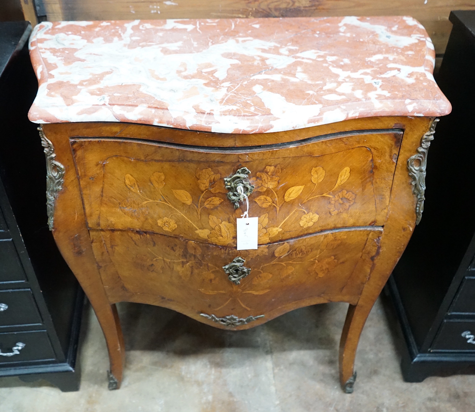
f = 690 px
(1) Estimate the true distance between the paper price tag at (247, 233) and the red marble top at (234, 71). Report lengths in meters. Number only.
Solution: 0.32
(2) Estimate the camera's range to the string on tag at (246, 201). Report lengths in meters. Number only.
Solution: 1.30
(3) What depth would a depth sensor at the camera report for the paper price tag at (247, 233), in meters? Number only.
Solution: 1.34
